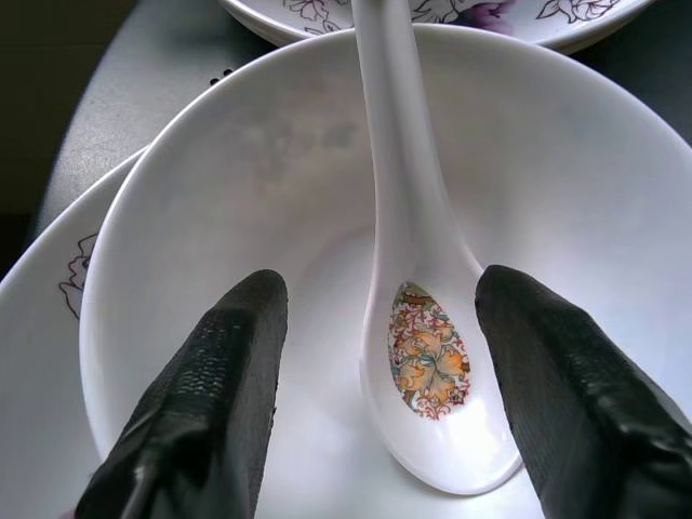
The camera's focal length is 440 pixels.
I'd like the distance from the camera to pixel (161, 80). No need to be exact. 0.19 m
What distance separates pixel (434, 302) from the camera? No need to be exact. 0.14 m
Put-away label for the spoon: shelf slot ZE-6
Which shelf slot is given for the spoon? ZE-6
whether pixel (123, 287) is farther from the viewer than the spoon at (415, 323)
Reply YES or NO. NO
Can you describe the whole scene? Two dark gripper fingers reach over a plain white bowl that holds a white spoon with an orange floral pattern. Other white dishes with dark floral line drawings are partly visible at the left and the top. They sit on a dark grey surface.
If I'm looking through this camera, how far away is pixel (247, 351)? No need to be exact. 0.07 m
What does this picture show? A white spoon with a colorful floral design rests in a white bowl, between two black gripper fingers.
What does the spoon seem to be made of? Glossy ceramic or melamine
